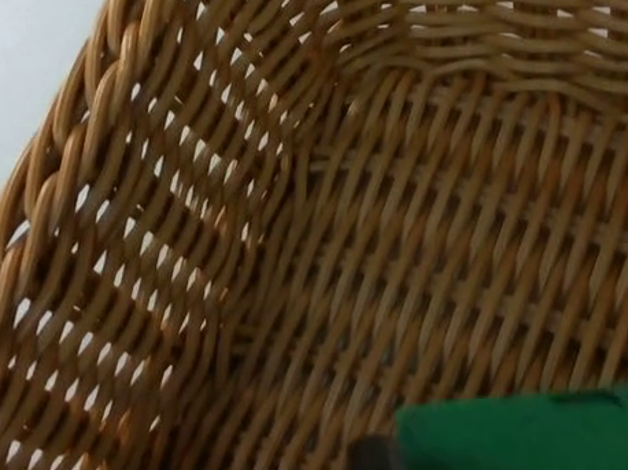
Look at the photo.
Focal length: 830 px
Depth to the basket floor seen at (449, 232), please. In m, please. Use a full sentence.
The basket floor seen at (449, 232) appears at a camera distance of 0.195 m.
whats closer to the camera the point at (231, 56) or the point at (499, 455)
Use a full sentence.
In this photo, of the point at (231, 56) and the point at (499, 455), the one closer to the camera is the point at (499, 455).
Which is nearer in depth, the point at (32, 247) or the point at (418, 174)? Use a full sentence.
The point at (32, 247) and the point at (418, 174) differ in depth, and the closer of them is the point at (32, 247).
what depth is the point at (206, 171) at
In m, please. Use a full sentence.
In this image, the depth of the point at (206, 171) is roughly 0.186 m.
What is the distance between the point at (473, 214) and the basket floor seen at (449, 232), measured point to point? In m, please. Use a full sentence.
The segment joining the point at (473, 214) and the basket floor seen at (449, 232) has a length of 0.007 m.
